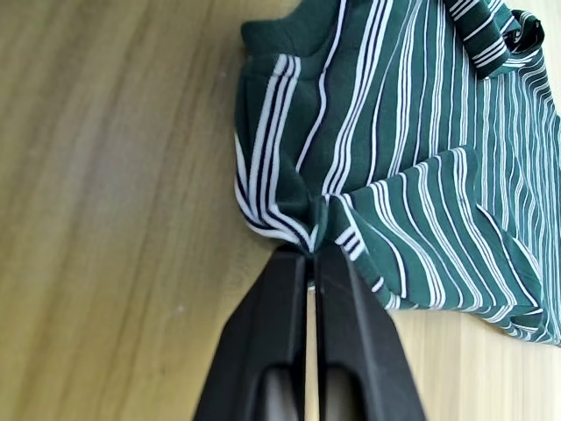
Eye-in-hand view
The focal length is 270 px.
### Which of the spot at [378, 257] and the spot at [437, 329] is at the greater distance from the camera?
The spot at [437, 329] is further away.

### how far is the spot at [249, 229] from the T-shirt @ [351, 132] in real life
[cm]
I get 6.7 centimeters.

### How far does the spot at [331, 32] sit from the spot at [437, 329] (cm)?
That's roughly 17.3 centimeters.

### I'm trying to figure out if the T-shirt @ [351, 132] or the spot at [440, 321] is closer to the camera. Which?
It looks like the T-shirt @ [351, 132] is nearer.

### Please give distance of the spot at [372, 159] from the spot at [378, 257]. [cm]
About 4.9 centimeters apart.

